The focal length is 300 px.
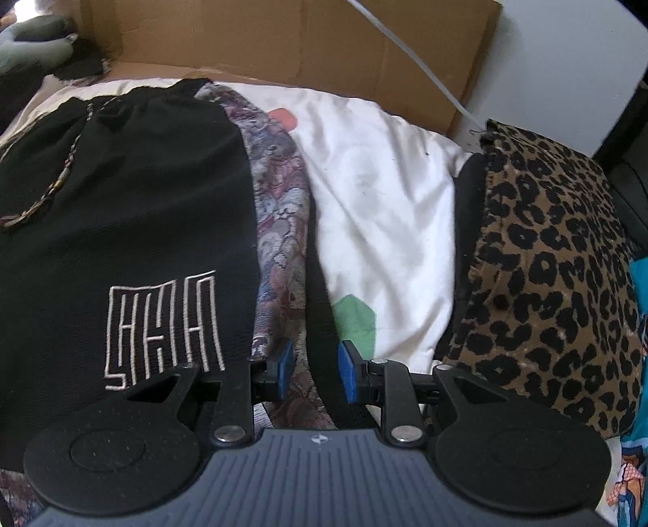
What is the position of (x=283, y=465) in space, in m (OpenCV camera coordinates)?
(-0.007, 0.037, 0.049)

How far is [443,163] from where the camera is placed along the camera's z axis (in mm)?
298

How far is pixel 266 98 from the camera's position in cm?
34.9

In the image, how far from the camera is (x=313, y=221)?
9.61 inches

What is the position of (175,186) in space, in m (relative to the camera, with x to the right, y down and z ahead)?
(-0.123, -0.074, 0.227)

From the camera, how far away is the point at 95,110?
9.94 inches

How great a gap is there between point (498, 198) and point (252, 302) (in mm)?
190

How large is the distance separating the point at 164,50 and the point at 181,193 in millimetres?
490

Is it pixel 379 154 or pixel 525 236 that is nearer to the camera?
pixel 525 236

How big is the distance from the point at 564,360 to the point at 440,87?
1.095ft

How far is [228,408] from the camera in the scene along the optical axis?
2.66 inches

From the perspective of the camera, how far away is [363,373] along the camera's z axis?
0.335ft

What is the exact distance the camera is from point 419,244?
241 mm

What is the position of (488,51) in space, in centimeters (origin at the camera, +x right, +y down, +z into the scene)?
(20.4, -27.1, 24.8)

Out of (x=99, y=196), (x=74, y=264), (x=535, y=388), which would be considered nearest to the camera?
(x=535, y=388)

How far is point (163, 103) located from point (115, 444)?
1.138 ft

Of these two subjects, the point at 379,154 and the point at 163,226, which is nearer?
the point at 163,226

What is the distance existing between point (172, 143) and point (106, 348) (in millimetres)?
198

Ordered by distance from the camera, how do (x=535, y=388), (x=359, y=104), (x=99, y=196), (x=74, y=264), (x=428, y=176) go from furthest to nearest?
1. (x=359, y=104)
2. (x=428, y=176)
3. (x=99, y=196)
4. (x=74, y=264)
5. (x=535, y=388)

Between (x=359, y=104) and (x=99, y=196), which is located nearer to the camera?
(x=99, y=196)

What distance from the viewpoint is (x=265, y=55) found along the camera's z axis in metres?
0.38

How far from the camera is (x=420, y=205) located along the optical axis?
0.862 feet

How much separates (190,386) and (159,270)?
0.15 metres
